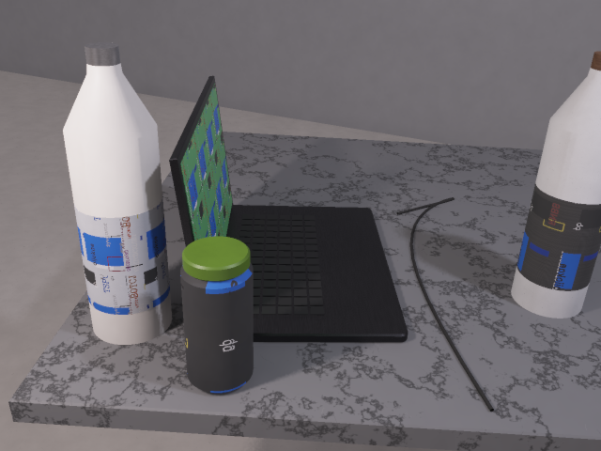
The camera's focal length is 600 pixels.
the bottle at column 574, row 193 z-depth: 66.0 cm
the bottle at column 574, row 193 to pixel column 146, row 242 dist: 46.8 cm
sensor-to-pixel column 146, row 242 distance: 62.1 cm
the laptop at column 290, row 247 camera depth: 84.6 cm
